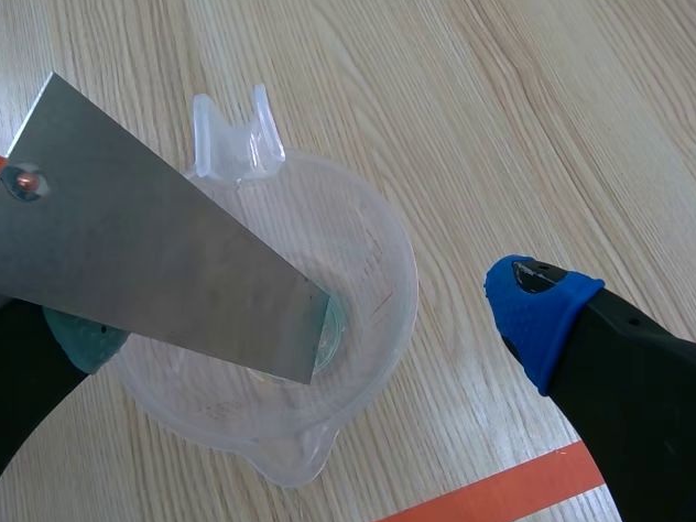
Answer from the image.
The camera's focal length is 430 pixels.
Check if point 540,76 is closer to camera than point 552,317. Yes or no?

no

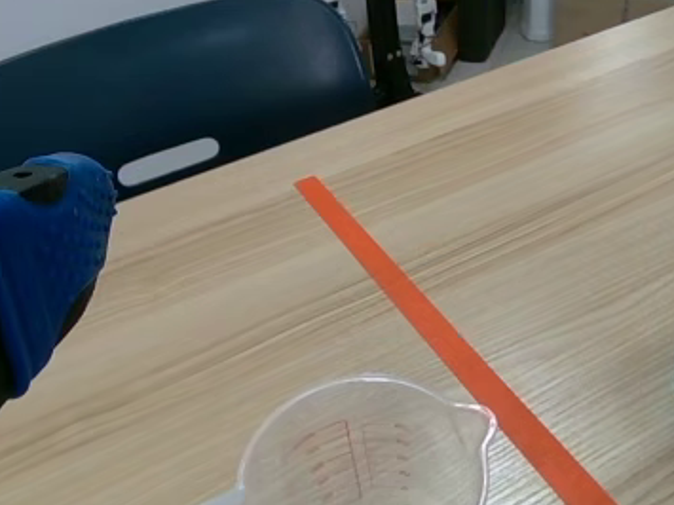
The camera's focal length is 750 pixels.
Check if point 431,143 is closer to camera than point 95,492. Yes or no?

no

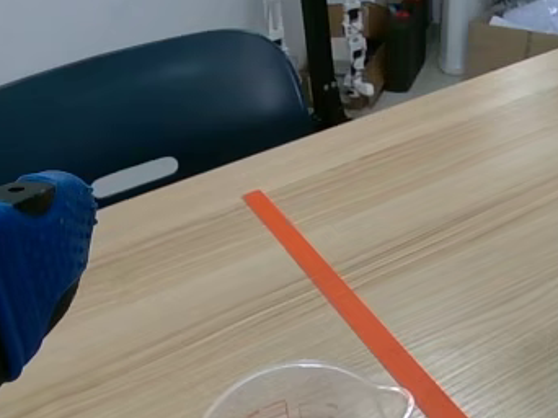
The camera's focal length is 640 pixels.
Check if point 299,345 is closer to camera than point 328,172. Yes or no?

yes

